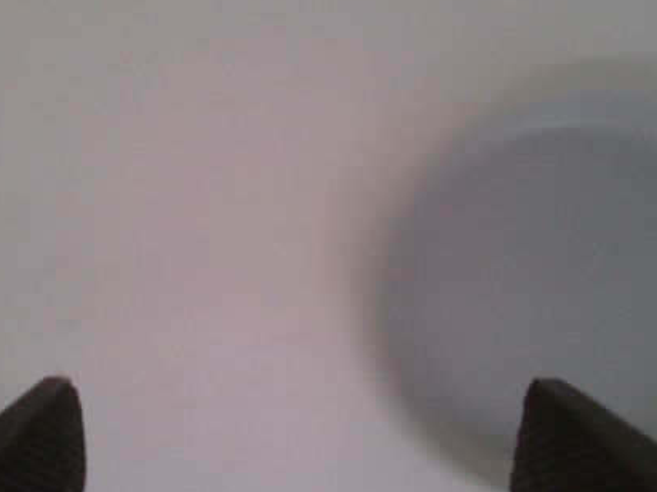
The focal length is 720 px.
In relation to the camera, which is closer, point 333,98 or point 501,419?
point 501,419

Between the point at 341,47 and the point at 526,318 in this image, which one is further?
the point at 341,47

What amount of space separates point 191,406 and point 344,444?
0.080m

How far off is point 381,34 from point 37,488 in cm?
33.4

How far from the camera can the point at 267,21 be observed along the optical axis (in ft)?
1.294

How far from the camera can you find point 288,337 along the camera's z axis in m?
0.368

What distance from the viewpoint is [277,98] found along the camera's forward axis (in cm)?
38.7

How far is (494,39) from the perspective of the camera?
382 mm

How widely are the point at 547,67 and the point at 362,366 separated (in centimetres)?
17.7

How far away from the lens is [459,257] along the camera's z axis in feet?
1.202

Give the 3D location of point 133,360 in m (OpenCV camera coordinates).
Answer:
(-0.102, 0.060, 0.372)

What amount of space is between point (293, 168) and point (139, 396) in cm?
14.4

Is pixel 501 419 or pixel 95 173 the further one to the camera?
pixel 95 173

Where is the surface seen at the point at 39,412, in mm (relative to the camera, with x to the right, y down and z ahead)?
(-40, 23, 97)

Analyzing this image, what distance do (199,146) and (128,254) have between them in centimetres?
7.0

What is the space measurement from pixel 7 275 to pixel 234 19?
188 mm

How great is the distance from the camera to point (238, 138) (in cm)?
38.6

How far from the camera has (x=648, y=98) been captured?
0.372 metres

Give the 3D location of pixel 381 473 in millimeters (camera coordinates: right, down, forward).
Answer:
(25, 110, 355)

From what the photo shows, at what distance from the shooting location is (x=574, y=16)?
0.380 metres

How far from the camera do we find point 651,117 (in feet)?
1.214
